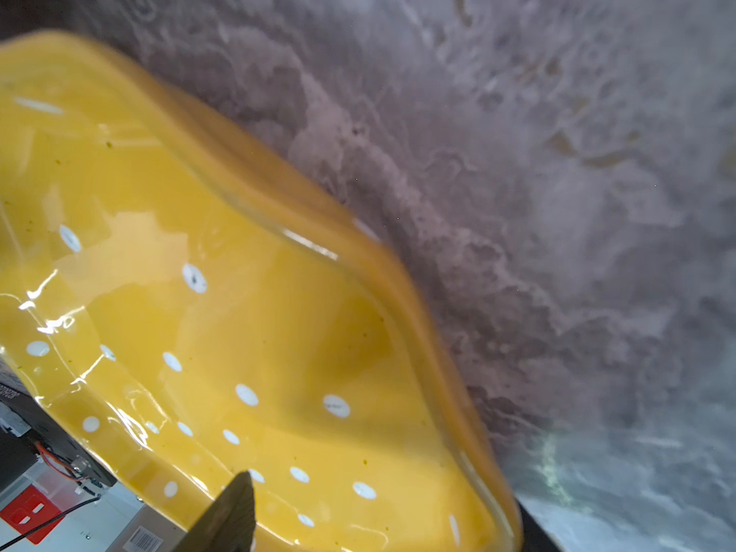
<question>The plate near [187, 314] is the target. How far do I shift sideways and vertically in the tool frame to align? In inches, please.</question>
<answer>left by 2.1in, then up by 1.4in</answer>
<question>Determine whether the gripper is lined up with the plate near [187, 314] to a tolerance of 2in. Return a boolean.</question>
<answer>false</answer>
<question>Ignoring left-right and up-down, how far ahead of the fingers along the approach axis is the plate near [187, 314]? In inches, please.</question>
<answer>around 1.2in</answer>
